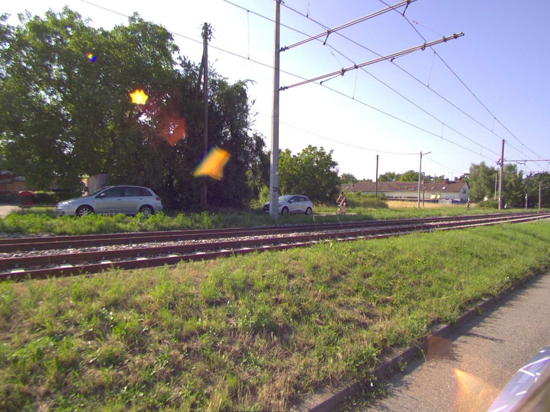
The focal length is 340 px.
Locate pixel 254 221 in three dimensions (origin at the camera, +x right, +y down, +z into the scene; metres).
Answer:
(-0.86, 0.61, 14.23)

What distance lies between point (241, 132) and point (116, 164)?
8.08 metres

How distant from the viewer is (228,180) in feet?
73.9

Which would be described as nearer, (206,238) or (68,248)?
(68,248)

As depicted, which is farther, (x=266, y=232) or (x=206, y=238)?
(x=266, y=232)

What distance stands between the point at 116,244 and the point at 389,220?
1635 centimetres

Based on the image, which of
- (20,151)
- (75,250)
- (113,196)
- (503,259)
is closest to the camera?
(75,250)

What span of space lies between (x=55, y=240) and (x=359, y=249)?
7.19 meters

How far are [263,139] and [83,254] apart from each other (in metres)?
19.9

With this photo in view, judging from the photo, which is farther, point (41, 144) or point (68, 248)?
point (41, 144)

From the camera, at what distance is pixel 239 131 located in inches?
881

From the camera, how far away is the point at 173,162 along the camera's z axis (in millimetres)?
22161

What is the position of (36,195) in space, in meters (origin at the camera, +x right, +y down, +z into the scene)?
(-22.16, -0.90, 30.51)

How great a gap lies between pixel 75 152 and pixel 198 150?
7835 millimetres

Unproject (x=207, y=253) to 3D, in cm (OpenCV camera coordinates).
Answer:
(-142, 95, 709)

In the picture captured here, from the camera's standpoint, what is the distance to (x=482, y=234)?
1079cm

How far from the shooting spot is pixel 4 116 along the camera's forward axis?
61.2 feet

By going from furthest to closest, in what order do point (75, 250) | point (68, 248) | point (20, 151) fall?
point (20, 151) > point (68, 248) > point (75, 250)

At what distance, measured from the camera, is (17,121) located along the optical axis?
19364 mm

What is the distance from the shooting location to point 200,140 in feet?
68.6

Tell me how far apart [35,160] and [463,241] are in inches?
861

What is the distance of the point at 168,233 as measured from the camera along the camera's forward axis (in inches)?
404

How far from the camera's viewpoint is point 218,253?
23.9 feet
